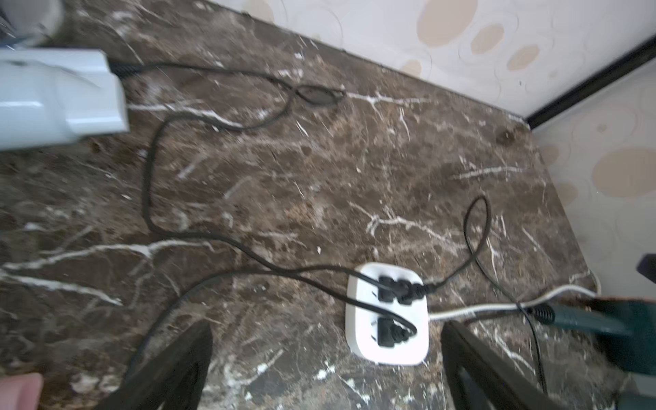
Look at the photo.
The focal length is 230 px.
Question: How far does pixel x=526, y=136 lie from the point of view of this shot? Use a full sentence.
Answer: Pixel x=526, y=136 appears at a camera distance of 59.1 cm.

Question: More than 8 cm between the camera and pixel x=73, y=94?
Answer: yes

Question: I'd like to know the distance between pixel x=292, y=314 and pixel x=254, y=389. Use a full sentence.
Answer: A straight line from pixel x=292, y=314 to pixel x=254, y=389 would be 7.0 cm long.

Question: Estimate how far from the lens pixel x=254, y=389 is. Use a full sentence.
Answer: The camera sees pixel x=254, y=389 at a depth of 21.9 cm.

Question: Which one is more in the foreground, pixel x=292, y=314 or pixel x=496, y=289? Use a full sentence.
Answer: Of pixel x=292, y=314 and pixel x=496, y=289, the lower depth value goes to pixel x=292, y=314.

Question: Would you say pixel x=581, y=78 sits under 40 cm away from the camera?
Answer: no

